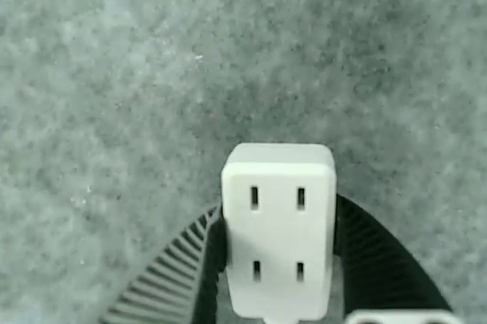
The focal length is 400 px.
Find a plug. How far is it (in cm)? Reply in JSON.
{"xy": [277, 185], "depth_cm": 9.4}
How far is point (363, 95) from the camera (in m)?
0.11
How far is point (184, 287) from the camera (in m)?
0.08
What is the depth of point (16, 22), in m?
0.10
